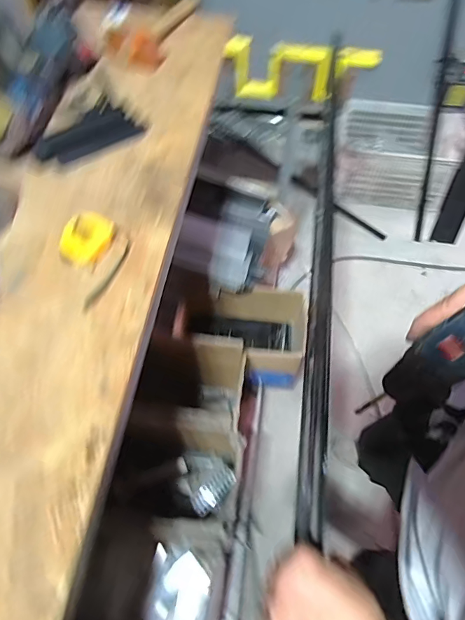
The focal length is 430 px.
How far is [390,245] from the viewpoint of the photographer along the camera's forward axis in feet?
5.96

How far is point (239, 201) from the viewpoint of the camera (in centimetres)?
127.0

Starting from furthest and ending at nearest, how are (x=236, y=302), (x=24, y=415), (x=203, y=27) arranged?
(x=236, y=302)
(x=203, y=27)
(x=24, y=415)

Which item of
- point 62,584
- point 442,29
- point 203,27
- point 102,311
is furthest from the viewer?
point 442,29

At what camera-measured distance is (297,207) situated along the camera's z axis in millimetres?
1881

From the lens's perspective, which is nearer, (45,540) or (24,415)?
(45,540)

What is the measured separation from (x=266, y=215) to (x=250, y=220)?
0.215 ft

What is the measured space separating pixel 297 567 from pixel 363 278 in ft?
4.83

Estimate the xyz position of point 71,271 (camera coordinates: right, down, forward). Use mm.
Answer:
(-226, -54, 605)

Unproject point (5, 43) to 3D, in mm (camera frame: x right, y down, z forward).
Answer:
(-476, -561, 902)

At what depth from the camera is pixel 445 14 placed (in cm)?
162.0

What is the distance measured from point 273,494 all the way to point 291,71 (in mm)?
1158

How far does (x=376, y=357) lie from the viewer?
1.54m

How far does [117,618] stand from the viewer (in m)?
0.87

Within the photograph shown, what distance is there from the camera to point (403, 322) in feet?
5.33

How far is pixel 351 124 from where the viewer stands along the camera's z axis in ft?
6.42

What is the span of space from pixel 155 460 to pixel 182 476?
0.261 ft

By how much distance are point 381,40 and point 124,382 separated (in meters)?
1.93

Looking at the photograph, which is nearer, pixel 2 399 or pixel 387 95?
pixel 2 399

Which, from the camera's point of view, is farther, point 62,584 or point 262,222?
point 262,222

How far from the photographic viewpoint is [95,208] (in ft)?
2.24

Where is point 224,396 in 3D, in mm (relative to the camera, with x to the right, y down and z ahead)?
(-24, 254, 1260)

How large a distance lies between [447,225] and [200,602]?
5.921 feet
